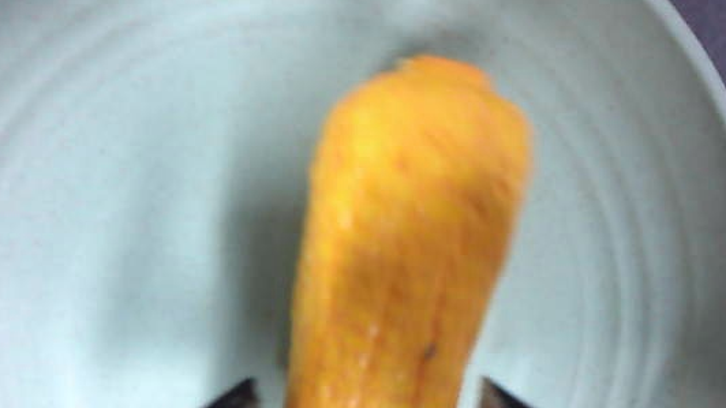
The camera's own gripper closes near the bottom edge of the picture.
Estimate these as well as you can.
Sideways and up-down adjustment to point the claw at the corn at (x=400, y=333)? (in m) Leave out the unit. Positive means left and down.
(-0.006, -0.023)
